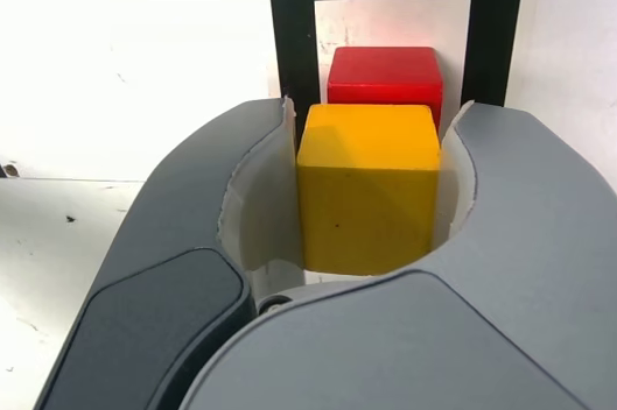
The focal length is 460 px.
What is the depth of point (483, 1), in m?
0.18
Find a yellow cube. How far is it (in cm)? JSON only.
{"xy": [378, 228], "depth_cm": 12.9}
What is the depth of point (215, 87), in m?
0.21
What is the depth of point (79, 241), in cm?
28.3
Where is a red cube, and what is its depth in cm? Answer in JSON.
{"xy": [367, 75], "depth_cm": 16.7}
